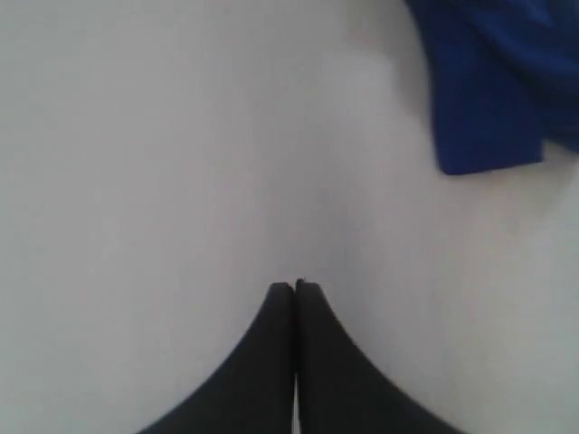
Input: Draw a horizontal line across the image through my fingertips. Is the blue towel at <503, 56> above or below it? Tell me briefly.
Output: In the image, the blue towel at <503, 56> is above the fingertips.
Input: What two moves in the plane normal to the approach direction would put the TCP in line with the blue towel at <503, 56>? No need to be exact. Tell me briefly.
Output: Shift 6 inches right and 2 inches up.
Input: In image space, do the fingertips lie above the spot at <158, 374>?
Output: Yes.
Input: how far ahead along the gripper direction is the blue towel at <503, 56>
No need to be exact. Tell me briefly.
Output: The blue towel at <503, 56>: 9 inches.
